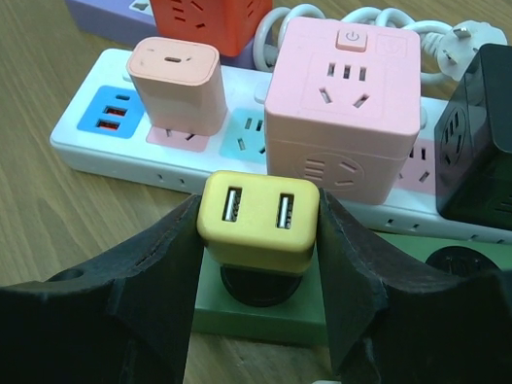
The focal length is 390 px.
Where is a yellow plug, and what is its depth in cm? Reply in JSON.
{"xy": [257, 219], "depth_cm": 12.8}
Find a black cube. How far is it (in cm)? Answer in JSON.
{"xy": [508, 131], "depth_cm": 14.2}
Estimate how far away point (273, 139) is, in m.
0.157
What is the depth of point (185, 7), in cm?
22.3
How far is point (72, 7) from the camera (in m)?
0.283
